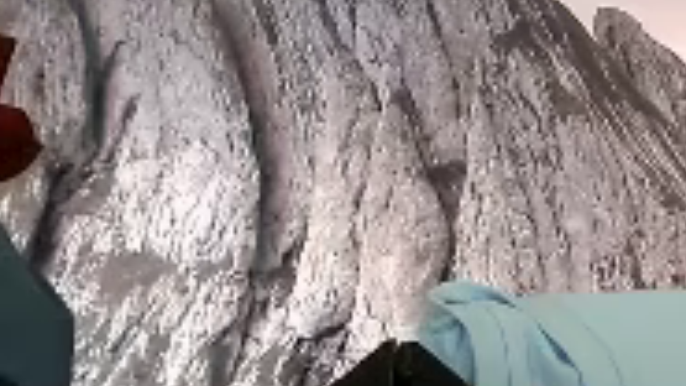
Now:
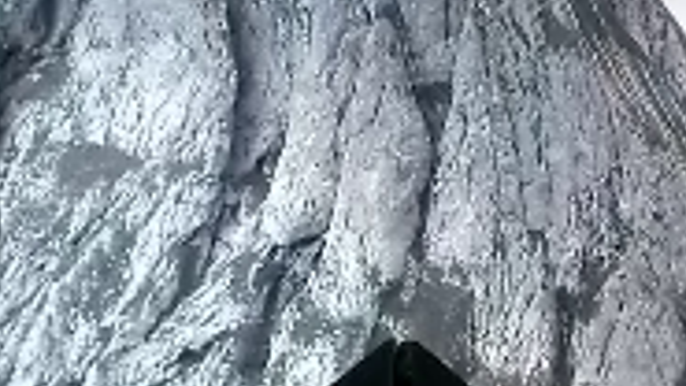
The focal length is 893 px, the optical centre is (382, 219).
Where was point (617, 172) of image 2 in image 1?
[638, 237]
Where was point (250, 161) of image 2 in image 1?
[278, 256]
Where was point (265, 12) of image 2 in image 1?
[286, 111]
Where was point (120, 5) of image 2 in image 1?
[154, 117]
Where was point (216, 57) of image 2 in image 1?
[239, 157]
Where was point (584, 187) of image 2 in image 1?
[604, 254]
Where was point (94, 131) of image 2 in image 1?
[132, 239]
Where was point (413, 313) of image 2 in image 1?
out of view
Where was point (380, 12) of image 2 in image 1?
[390, 99]
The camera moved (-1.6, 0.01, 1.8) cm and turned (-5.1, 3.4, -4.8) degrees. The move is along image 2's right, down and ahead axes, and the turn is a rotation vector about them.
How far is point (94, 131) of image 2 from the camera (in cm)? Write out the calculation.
Match in image 1: (132, 239)
Lens distortion: small
Without the rotation = (132, 239) rotated by (5.1, -3.4, 4.8) degrees = (76, 135)
Shift in x = 76 − 94 = -18 px
Pixels from centre = 76 − 382 = -306 px
Depth = (focal length × move right − pixels from centre × move ahead) ÷ shift = (893 × (-1.6) − (-306) × 1.8) ÷ (-18) = (-1428.8 − (-550.8)) ÷ (-18) = -878 ÷ (-18) = 48.8 cm
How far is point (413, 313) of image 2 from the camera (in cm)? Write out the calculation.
Match in image 1: out of view, so can't triangulate
Depth ≈ 51.2 cm
